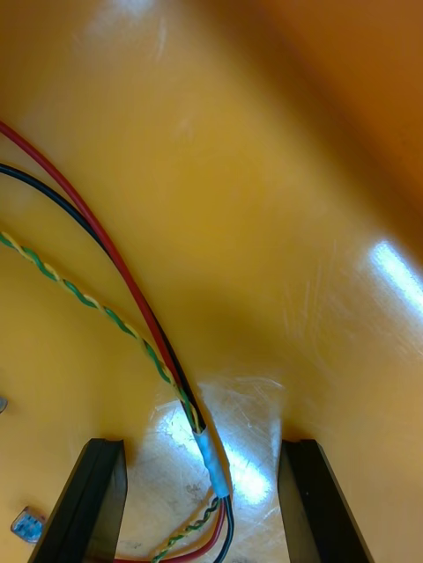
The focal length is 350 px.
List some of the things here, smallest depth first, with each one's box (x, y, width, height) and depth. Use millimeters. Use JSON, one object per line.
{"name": "red and black cable", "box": [0, 121, 234, 442], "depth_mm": 80}
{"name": "small blue component", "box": [11, 507, 35, 37], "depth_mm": 116}

